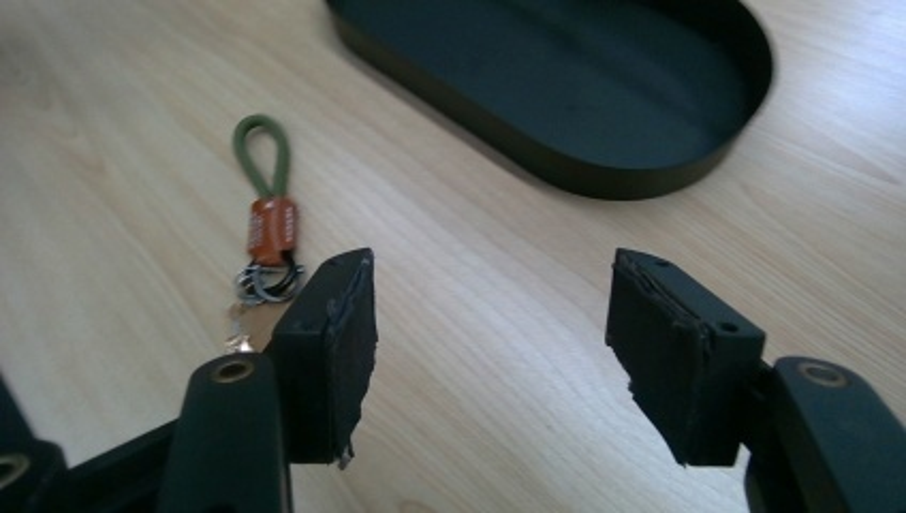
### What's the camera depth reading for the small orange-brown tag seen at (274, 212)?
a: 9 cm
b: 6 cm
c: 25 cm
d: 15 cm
c

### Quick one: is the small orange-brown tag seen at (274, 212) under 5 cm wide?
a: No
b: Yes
b

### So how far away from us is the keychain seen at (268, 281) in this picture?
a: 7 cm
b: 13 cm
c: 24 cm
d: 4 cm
c

